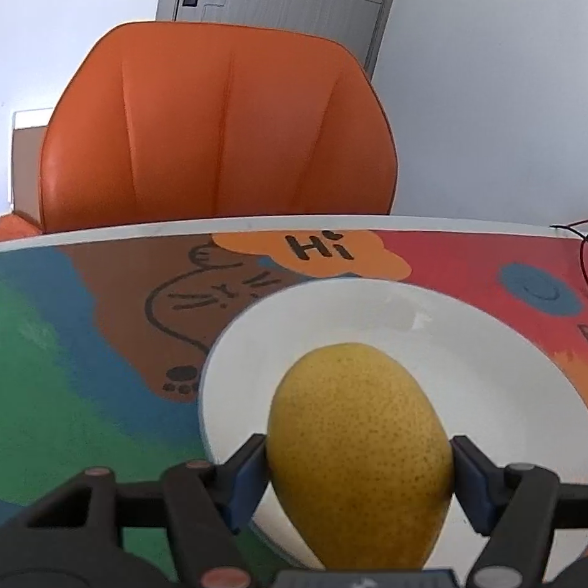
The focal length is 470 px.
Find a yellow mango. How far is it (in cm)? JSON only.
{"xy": [362, 455], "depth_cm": 11.6}
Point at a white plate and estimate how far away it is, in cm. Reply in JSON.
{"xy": [493, 342], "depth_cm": 28.1}
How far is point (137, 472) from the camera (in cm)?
19.1
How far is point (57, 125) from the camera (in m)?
0.42
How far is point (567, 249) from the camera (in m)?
0.55
